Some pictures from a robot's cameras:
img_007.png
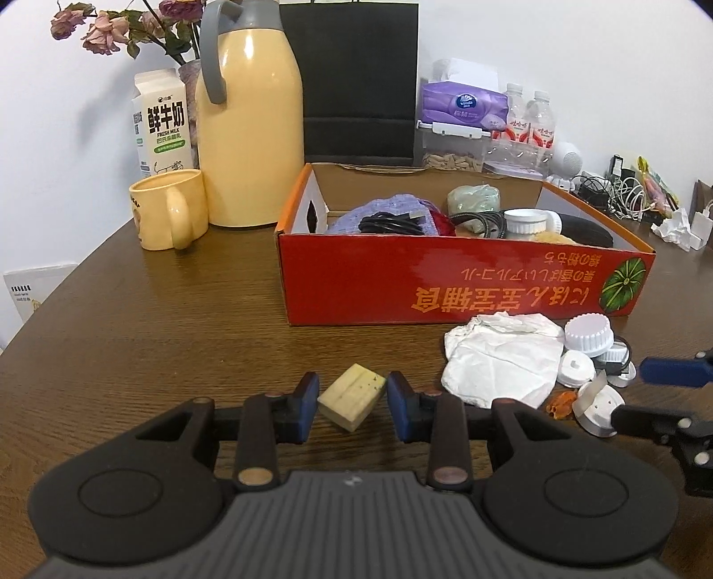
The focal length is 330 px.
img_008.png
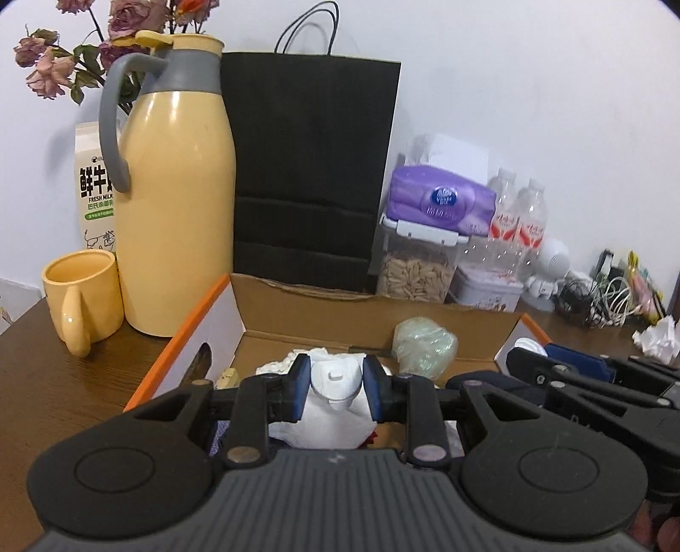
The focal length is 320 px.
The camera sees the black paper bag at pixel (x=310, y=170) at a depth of 0.385 meters.
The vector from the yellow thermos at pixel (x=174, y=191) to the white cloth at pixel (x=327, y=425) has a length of 0.236 meters.
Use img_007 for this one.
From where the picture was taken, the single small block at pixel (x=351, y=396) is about 0.150 meters away.
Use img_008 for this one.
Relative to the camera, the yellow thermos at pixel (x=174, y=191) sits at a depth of 0.254 meters.
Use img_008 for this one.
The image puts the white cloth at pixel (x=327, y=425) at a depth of 0.149 meters.
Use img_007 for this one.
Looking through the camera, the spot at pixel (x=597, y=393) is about 0.165 meters away.
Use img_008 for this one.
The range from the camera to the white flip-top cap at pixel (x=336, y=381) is 0.139 meters.
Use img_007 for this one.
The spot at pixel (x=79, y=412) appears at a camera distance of 0.154 meters.
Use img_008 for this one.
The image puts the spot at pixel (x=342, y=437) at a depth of 0.151 meters.
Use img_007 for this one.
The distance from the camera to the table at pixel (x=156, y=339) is 0.219 meters.
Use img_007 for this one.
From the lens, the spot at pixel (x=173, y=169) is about 0.422 meters away.
